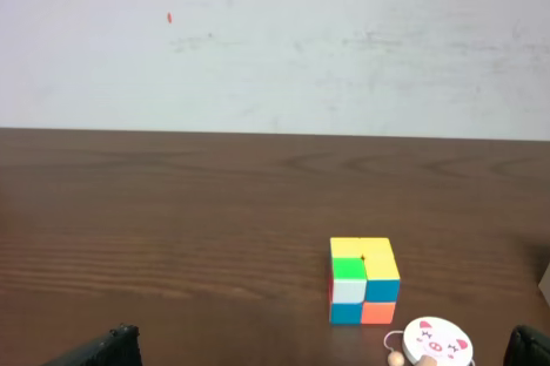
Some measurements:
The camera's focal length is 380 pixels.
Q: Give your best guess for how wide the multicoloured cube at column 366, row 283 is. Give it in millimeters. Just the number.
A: 50
